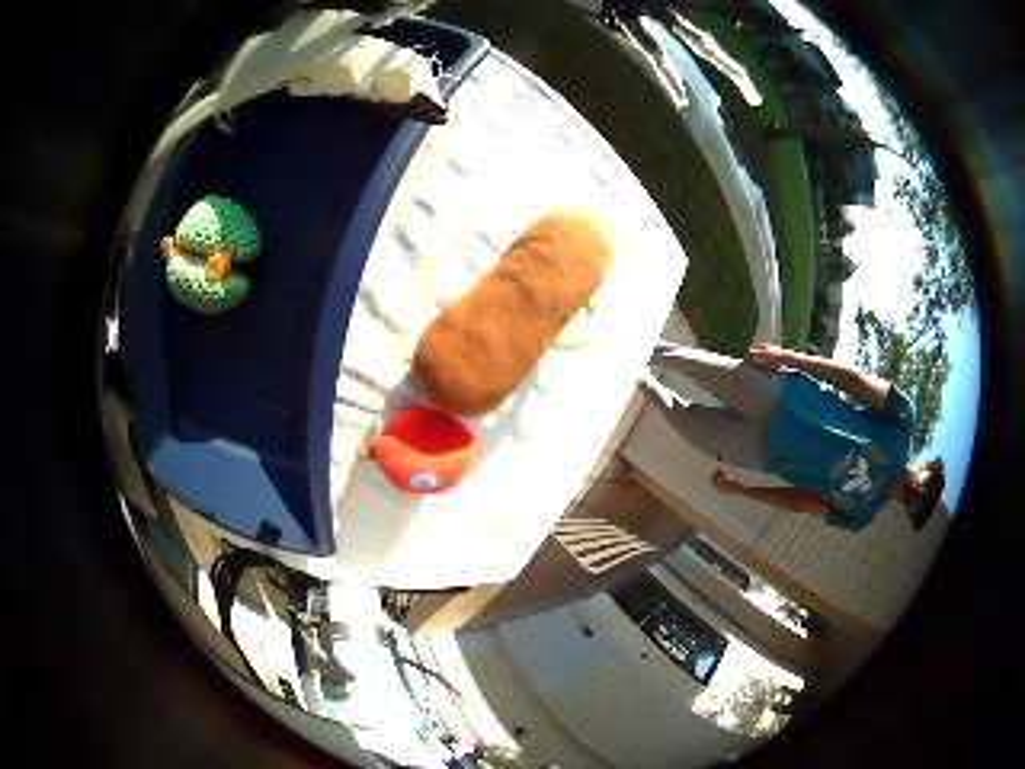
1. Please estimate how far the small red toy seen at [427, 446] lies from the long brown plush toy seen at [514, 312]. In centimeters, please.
12.6 cm
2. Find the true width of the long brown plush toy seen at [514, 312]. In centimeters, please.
7.1 cm
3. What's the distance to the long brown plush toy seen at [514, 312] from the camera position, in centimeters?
16.2 cm
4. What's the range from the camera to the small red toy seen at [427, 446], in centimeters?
17.7 cm
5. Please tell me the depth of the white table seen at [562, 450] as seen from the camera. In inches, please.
13.1 in
